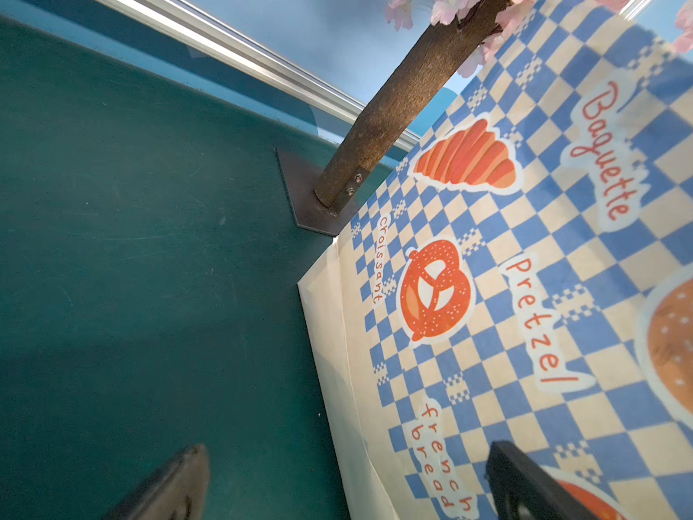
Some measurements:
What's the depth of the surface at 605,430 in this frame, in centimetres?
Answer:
The surface at 605,430 appears at a camera distance of 9.4cm.
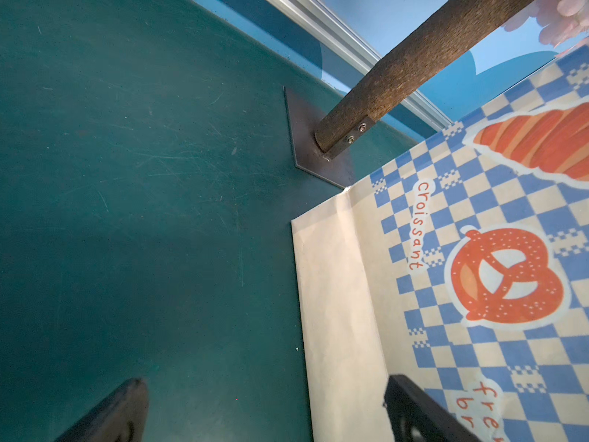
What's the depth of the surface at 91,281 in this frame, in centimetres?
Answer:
The surface at 91,281 appears at a camera distance of 14.0cm.
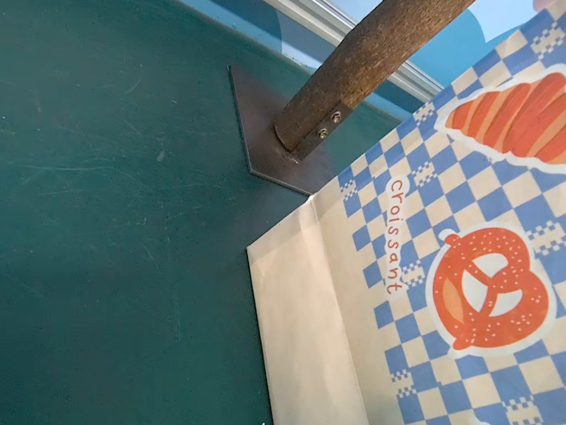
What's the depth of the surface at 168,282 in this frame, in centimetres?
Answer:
The surface at 168,282 appears at a camera distance of 24.3cm.
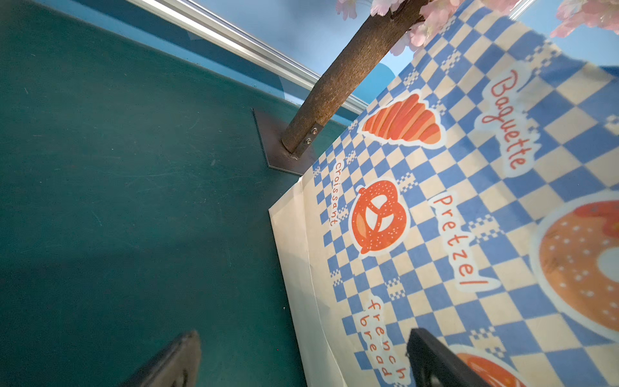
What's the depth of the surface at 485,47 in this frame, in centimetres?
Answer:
The surface at 485,47 appears at a camera distance of 13.4cm.
